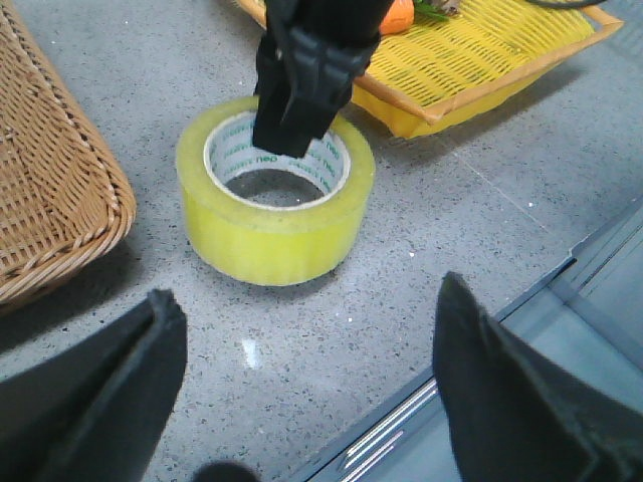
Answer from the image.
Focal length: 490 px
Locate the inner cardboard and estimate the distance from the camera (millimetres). (236, 151), 323 mm
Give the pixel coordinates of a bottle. I'd need a view that shows the bottle, and this one doesn't.
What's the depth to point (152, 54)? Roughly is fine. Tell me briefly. In this image, the depth of point (152, 54) is roughly 467 mm.
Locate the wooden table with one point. I can't find the wooden table in this picture.
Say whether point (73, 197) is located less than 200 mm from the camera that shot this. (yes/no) no
